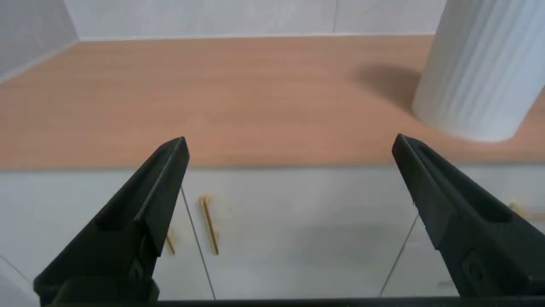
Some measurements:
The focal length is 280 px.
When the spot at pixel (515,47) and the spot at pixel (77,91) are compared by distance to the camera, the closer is the spot at pixel (515,47).
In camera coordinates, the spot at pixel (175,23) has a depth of eighty-four centimetres.
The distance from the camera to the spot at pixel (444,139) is forty centimetres.
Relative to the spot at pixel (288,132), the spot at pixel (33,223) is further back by seven centimetres.
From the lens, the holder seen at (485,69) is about thirty-four centimetres away.
